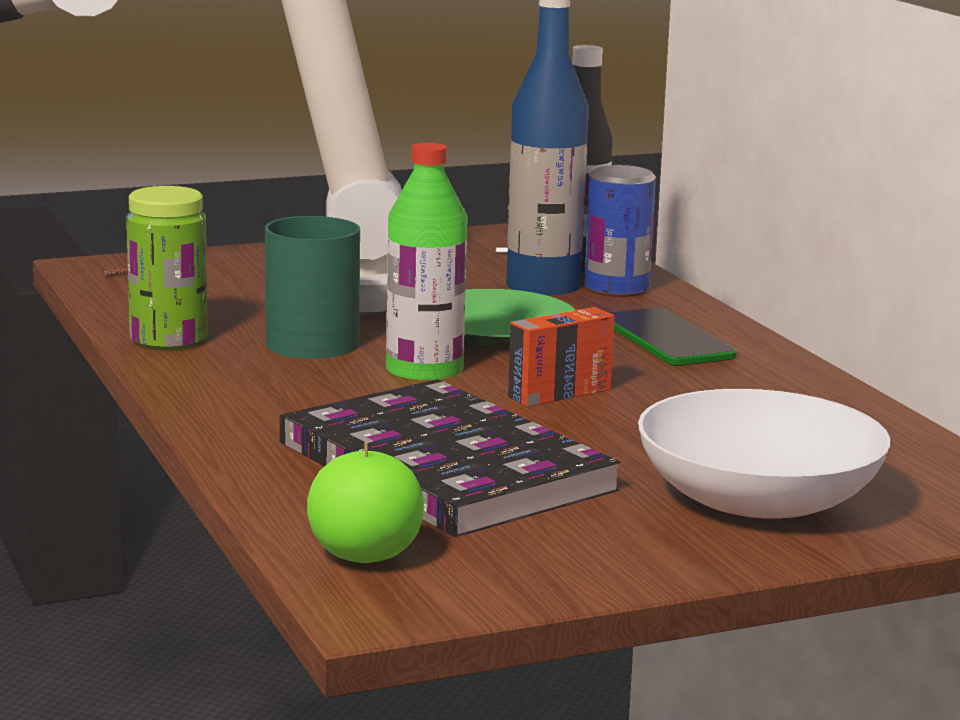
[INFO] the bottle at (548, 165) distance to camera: 1.98 metres
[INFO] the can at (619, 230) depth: 2.00 metres
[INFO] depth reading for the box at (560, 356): 1.71 metres
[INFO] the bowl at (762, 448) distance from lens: 1.58 metres
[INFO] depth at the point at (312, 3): 1.86 metres
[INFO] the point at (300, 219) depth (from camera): 1.85 metres
